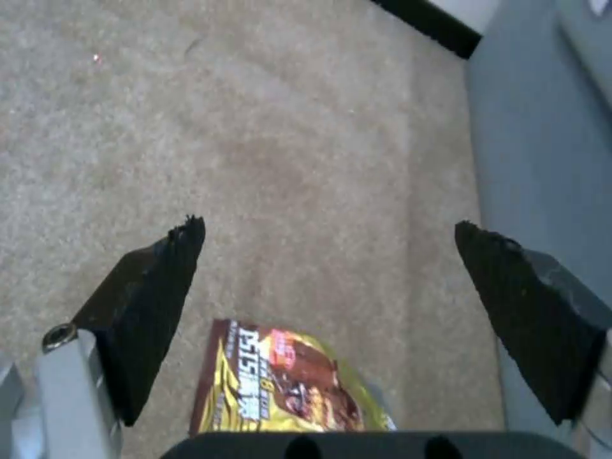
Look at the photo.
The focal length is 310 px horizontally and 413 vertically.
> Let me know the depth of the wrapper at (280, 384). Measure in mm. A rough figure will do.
259 mm.
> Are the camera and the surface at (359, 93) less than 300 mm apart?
No.
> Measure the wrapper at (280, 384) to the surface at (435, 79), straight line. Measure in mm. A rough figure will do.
582 mm.
